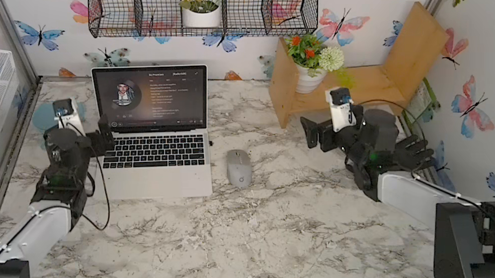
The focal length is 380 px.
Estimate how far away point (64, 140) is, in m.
0.674
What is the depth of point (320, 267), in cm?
85.9
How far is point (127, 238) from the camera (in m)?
0.904
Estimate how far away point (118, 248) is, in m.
0.889
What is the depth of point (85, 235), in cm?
90.7
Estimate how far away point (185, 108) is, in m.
1.054
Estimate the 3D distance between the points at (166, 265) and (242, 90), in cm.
58.5
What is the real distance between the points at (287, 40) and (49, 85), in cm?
75.5
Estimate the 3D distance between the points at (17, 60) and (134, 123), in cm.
43.5
